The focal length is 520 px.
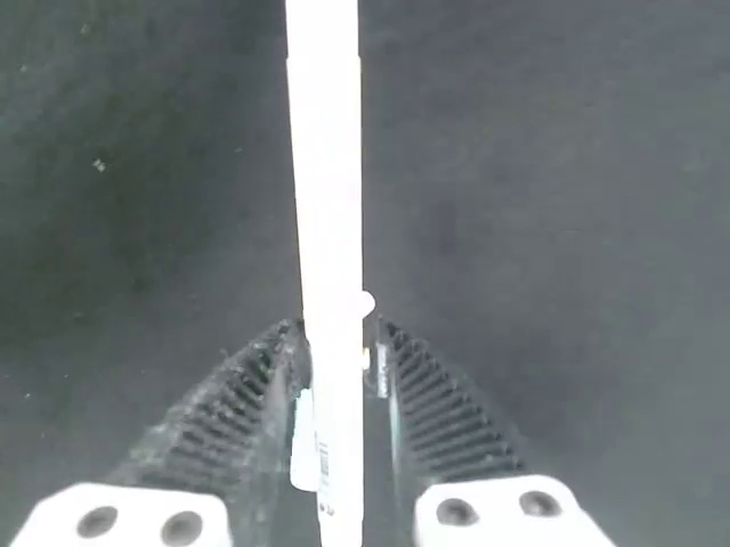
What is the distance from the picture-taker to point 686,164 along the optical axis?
0.27m

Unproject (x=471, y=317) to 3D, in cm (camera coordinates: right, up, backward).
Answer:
(5.6, -2.5, -25.6)

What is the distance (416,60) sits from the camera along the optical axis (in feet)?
0.77

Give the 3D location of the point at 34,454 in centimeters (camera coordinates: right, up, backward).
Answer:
(-14.1, -8.2, -22.6)

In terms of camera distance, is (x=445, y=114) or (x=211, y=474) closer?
(x=211, y=474)

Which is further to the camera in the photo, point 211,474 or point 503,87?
point 503,87

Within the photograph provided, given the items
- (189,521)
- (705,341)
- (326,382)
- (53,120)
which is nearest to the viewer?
(189,521)

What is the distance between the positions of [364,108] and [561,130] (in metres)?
0.10

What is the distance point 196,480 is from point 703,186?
0.29 meters

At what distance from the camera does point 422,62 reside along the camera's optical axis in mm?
234

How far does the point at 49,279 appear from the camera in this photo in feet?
0.71

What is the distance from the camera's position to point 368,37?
0.23 metres

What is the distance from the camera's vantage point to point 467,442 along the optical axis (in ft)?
0.31

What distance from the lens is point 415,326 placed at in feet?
0.82

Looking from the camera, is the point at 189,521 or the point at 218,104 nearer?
the point at 189,521

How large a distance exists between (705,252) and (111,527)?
11.95 inches

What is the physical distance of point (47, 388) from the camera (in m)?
0.22

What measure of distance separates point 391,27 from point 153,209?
0.427 ft

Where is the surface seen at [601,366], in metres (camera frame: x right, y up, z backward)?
(0.128, -0.053, -0.275)

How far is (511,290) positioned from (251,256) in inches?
5.05

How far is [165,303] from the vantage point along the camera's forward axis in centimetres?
22.7

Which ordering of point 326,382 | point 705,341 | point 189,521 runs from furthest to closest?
point 705,341, point 326,382, point 189,521

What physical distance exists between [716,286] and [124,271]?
0.988ft
